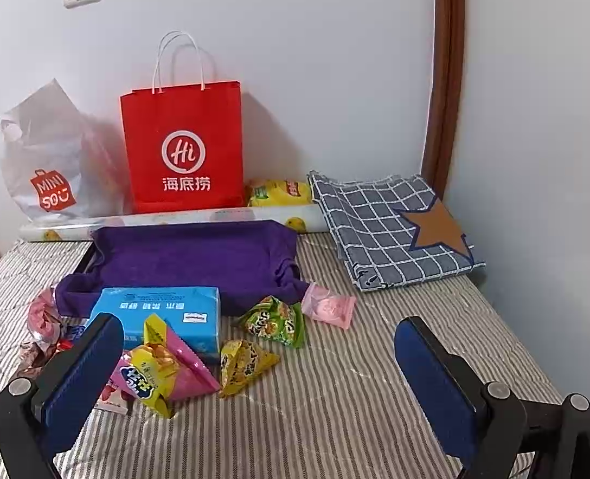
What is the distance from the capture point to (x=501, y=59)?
1.591 ft

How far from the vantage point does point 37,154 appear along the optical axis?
47.1 centimetres

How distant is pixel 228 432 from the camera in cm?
28.9

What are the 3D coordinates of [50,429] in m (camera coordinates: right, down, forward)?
(-0.055, 0.046, 0.053)

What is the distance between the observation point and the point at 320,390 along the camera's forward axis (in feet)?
1.122

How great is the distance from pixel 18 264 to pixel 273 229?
50.7 centimetres

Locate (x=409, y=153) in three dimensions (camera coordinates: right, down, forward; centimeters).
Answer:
(28.8, -20.9, 77.9)

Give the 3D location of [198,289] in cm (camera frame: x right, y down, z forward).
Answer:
(-11.7, 6.2, 39.7)

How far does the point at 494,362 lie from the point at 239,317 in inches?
14.10

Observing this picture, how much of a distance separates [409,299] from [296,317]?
182 millimetres

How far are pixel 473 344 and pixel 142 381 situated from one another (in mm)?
412

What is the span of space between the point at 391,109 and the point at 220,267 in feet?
1.716

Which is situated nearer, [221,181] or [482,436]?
[482,436]

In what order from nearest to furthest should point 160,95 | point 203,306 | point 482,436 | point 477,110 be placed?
1. point 482,436
2. point 203,306
3. point 160,95
4. point 477,110

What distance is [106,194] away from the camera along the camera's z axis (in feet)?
1.940

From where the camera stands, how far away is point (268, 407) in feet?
1.050

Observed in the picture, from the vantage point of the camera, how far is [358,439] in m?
0.291

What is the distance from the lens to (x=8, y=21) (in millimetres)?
420

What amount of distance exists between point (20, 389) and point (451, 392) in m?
0.108

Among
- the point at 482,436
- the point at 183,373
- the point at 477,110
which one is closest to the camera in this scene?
the point at 482,436

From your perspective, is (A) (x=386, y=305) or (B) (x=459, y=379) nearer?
(B) (x=459, y=379)

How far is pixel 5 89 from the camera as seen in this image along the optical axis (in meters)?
0.505

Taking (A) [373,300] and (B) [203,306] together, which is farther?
(A) [373,300]
